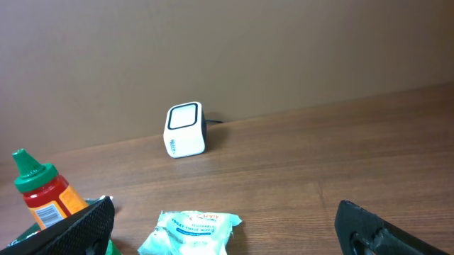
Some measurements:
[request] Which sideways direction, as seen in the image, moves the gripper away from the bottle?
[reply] Right
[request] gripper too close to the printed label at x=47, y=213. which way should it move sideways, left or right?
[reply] Right
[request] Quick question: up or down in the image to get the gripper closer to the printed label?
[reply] Down
